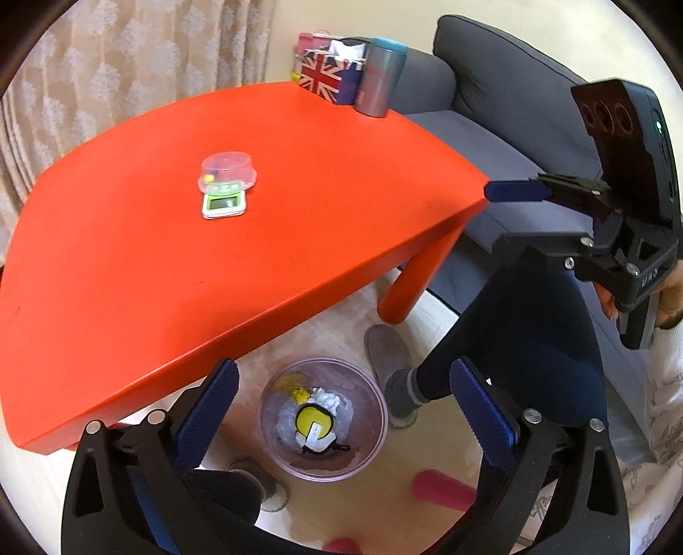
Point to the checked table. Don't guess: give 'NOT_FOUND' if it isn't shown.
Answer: NOT_FOUND
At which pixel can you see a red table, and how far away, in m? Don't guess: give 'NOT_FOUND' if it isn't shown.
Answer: (320, 222), 0.227 metres
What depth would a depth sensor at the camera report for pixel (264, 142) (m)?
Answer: It's 0.290 metres away.
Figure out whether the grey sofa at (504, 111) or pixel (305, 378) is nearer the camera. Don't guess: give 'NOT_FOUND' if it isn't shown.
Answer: Pixel (305, 378) is the nearer one.
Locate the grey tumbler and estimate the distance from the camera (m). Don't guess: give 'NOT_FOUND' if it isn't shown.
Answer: (381, 77), 0.342 metres
